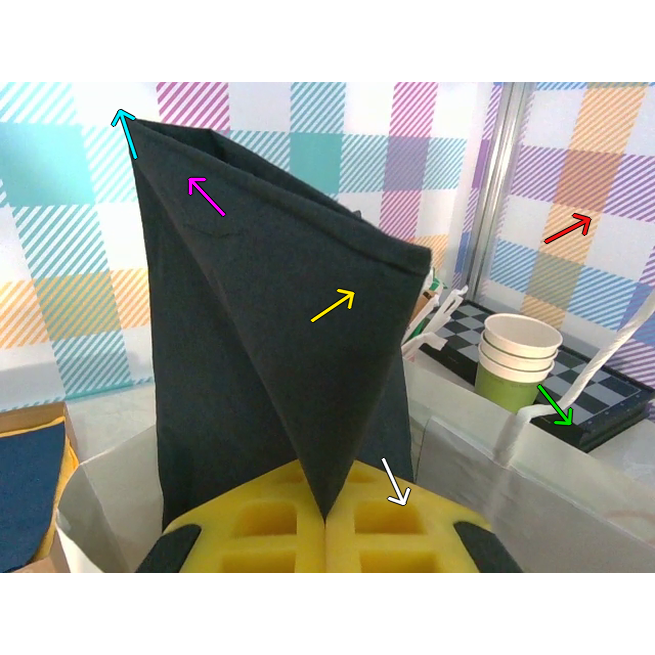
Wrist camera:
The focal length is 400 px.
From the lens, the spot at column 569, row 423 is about 19.7 inches away.
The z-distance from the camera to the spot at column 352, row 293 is 2.1 inches.
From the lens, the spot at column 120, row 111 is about 18.4 inches away.
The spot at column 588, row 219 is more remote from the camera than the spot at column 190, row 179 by 23.4 inches.
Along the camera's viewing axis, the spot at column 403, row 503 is 2.7 inches out.
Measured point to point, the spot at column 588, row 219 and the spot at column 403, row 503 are 30.1 inches apart.
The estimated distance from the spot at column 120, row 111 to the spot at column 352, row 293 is 21.3 inches.
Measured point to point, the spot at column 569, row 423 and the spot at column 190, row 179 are 22.2 inches apart.
